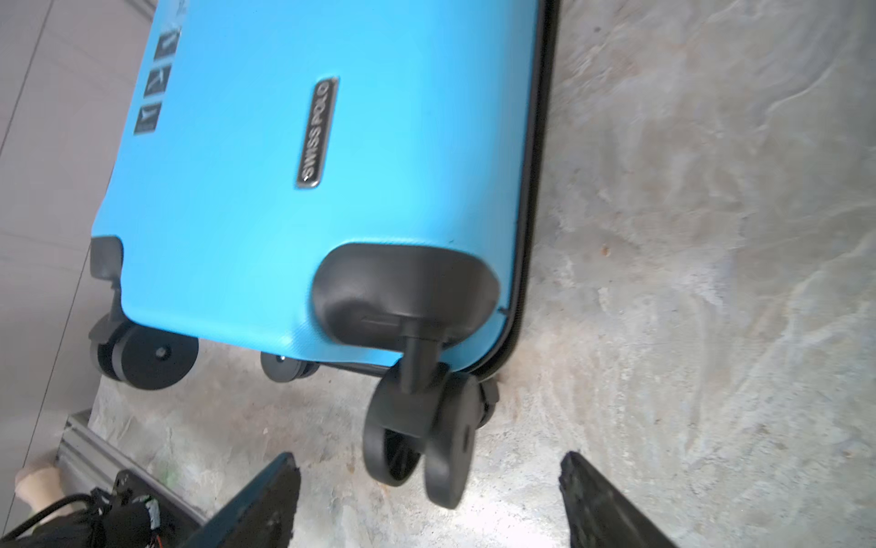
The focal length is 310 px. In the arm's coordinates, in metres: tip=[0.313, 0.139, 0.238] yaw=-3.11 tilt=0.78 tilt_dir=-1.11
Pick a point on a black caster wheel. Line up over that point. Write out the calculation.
Black caster wheel: at (390, 457)
Where the gripper would land: (453, 443)
Offset right in the picture ≈ -0.032 m
Offset up in the picture ≈ -0.009 m
Picture right, in the arm's axes = (cos(yaw), sin(yaw)) = (cos(-3.11), sin(-3.11)) = (-1.000, -0.032)
Picture up, in the arm's axes = (-sin(yaw), cos(yaw)) = (0.032, -1.000)
Move = offset right × picture right + offset up × picture up = -0.032 × (-1.000, -0.032) + (-0.009) × (0.032, -1.000) = (0.032, 0.010) m
Target = tip + move = (0.313, 0.139) + (0.032, 0.010) = (0.345, 0.149) m
Length of the move = √(0.032² + 0.010²) = 0.034 m
Already lined up (within 0.02 m)? 0.034 ≥ 0.02, so no
